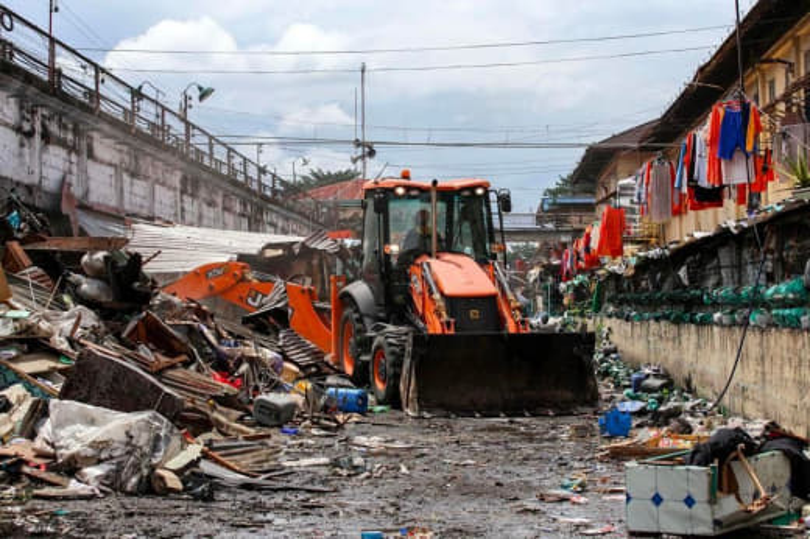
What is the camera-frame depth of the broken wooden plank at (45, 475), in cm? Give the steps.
Edges: (20, 469), (69, 483)
Actual span across the line of sight: about 35.9 cm
Apparent span = sqrt((69 - 20)^2 + (483 - 469)^2) = 51 px
Focal length: about 910 px
Depth = focal length * actual span / apparent span = 910 * 35.9 / 51 = 640.6 cm
